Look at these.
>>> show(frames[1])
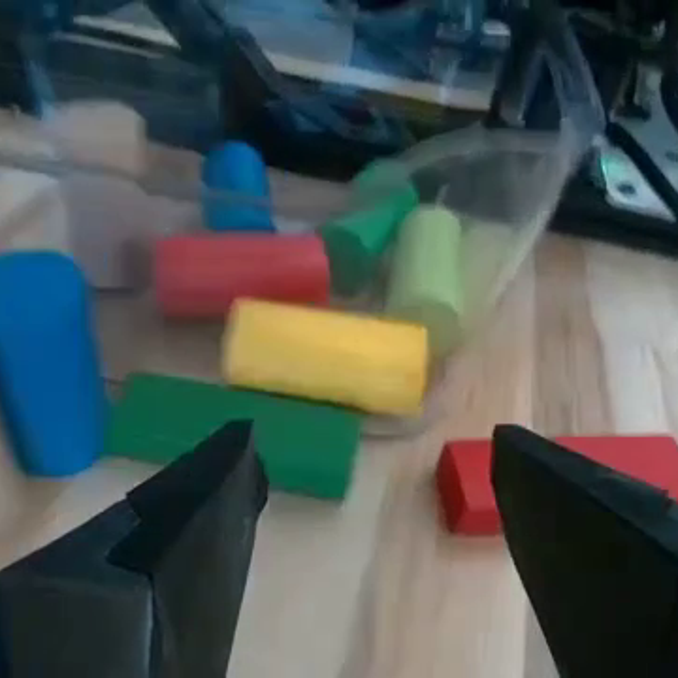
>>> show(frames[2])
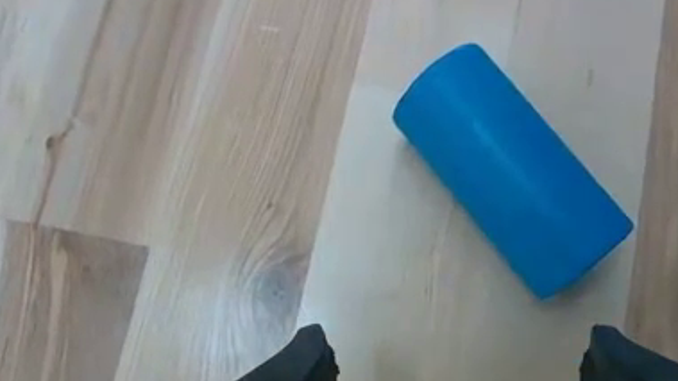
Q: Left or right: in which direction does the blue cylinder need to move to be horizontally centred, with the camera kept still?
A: Left.
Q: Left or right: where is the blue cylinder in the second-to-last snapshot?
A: Left.
